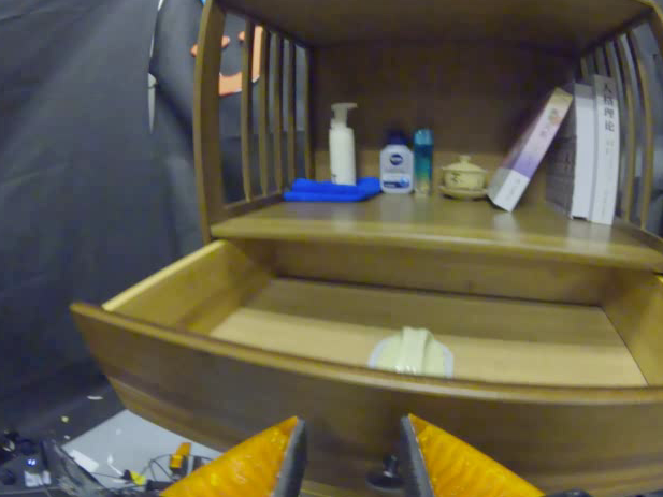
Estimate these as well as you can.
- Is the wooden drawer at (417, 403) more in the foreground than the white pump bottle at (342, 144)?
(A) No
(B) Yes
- B
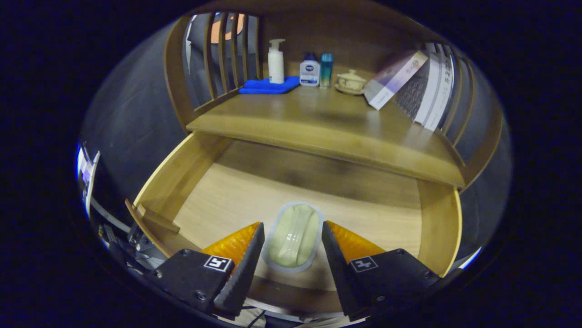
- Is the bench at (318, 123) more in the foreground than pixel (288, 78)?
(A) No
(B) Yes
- B
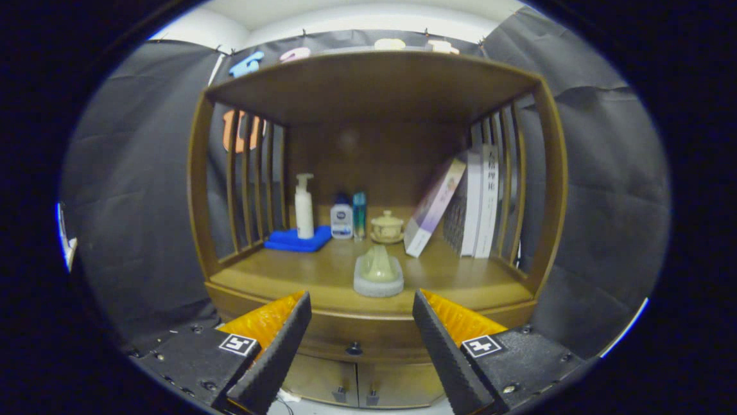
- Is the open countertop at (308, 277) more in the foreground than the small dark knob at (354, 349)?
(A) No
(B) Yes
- A
